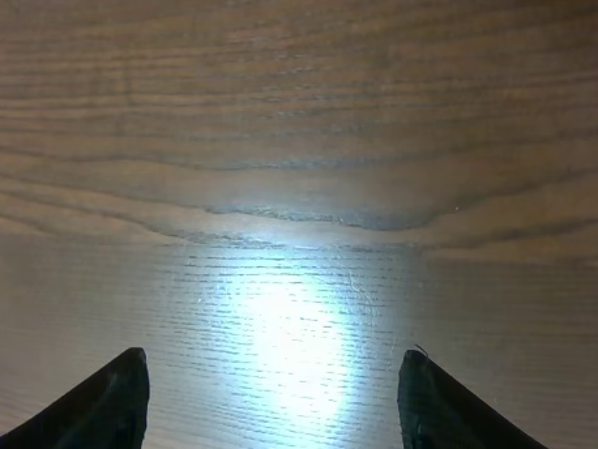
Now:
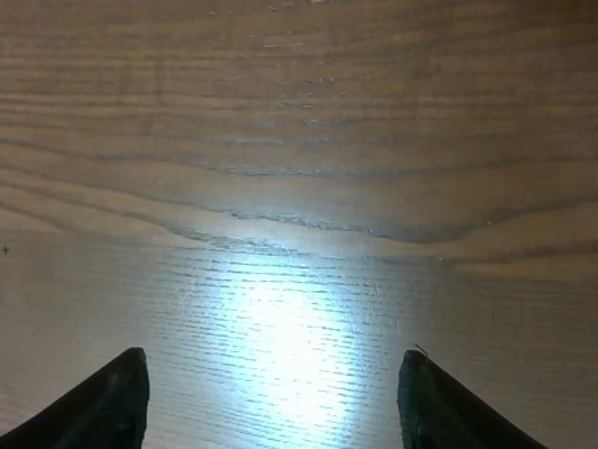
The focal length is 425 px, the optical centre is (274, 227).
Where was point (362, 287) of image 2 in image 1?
[336, 277]
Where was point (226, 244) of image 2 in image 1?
[202, 240]
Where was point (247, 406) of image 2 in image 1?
[232, 399]
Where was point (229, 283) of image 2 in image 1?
[207, 278]
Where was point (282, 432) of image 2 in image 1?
[268, 424]
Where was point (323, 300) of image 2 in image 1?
[299, 291]
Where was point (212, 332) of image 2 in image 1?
[193, 327]
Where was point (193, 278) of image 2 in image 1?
[173, 275]
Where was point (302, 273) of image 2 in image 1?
[277, 265]
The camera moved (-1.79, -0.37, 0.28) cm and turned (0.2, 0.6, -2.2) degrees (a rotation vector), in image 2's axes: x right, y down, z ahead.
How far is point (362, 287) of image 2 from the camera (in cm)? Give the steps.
Match in image 1: (336, 277)
Lens distortion: small
Corrected for the turn = (336, 277) rotated by (-0.2, -0.6, 2.2) degrees = (329, 281)
Parallax in x = 329 − 362 = -33 px
Pixels from centre = 329 − 274 = 55 px
Depth = (focal length × move right − pixels from centre × move ahead) / parallax = (425 × (-1.79) − 55 × 0.28) / (-33) = (-760.75 − 15.4) / (-33) = -776.15 / (-33) = 23.5 cm
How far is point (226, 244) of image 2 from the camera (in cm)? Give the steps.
Match in image 1: (202, 240)
Lens distortion: small
Corrected for the turn = (202, 240) rotated by (-0.2, -0.6, 2.2) degrees = (197, 239)
Parallax in x = 197 − 226 = -29 px
Pixels from centre = 197 − 274 = -77 px
Depth = (focal length × move right − pixels from centre × move ahead) / parallax = (425 × (-1.79) − (-77) × 0.28) / (-29) = (-760.75 − (-21.56)) / (-29) = -739.19 / (-29) = 25.5 cm
